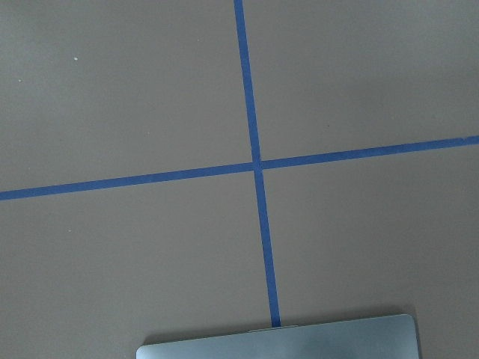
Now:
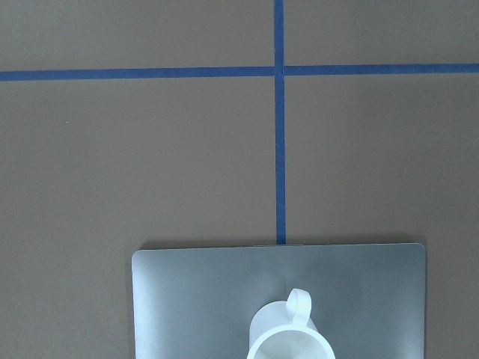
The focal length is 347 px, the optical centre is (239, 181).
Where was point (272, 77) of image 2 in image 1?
[252, 172]
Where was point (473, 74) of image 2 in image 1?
[434, 151]
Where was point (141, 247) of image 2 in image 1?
[144, 342]
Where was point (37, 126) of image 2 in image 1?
[42, 237]
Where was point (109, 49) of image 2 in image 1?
[104, 162]
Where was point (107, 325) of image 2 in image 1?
out of view
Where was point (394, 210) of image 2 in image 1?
[379, 283]
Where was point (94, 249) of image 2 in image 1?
[101, 347]
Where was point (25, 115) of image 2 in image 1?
[32, 228]
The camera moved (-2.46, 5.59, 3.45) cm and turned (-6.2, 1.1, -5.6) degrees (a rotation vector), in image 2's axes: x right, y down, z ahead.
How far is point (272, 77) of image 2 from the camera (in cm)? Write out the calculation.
Same point in image 1: (252, 172)
Lens distortion: small
Corrected for the turn = (252, 172) rotated by (6.2, -1.1, 5.6) degrees = (248, 135)
Parallax in y = 135 - 77 = 58 px
Pixels from centre = 135 - 181 = -46 px
Depth = (focal length × move down - pixels from centre × move ahead) / parallax = (347 × 5.59 - (-46) × 3.45) / 58 = (1939.73 - (-158.7)) / 58 = 2098.43 / 58 = 36.2 cm
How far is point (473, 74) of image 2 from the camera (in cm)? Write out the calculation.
Same point in image 1: (434, 151)
Lens distortion: small
Corrected for the turn = (434, 151) rotated by (6.2, -1.1, 5.6) degrees = (431, 132)
Parallax in y = 132 - 74 = 58 px
Pixels from centre = 132 - 181 = -49 px
Depth = (focal length × move down - pixels from centre × move ahead) / parallax = (347 × 5.59 - (-49) × 3.45) / 58 = (1939.73 - (-169.05)) / 58 = 2108.78 / 58 = 36.4 cm
